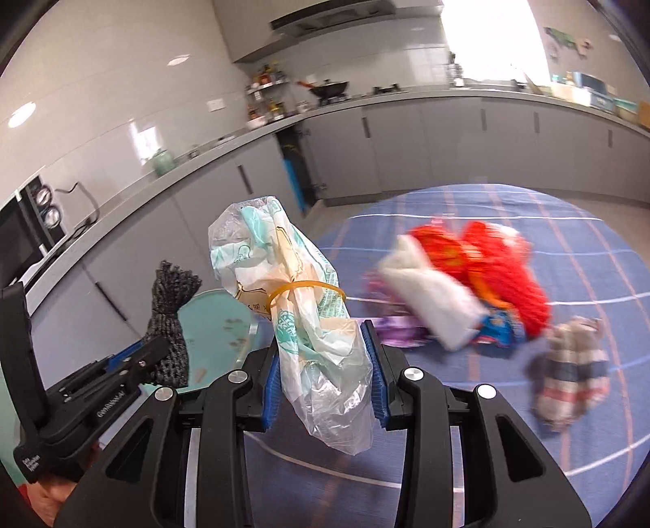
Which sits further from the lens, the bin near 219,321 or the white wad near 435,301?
the bin
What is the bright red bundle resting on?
The bright red bundle is resting on the table covered with a blue checked cloth.
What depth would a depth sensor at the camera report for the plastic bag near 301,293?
Its depth is about 11 cm.
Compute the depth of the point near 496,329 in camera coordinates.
About 17 cm.
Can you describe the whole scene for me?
A black gripper with blue pads holds up a crumpled plastic bag in a kitchen with grey cabinets and pale tiled walls. Behind it is a table with a blue checked cloth, where a few bundles of fabric and bags are lying. A second black gripper on the left holds a dark, knotted piece of cloth.
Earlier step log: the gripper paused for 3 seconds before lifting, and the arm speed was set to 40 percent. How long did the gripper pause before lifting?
The gripper paused for 3 seconds before lifting.
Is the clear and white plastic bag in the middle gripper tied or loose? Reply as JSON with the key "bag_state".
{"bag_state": "tied"}
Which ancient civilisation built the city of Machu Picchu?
The Inca
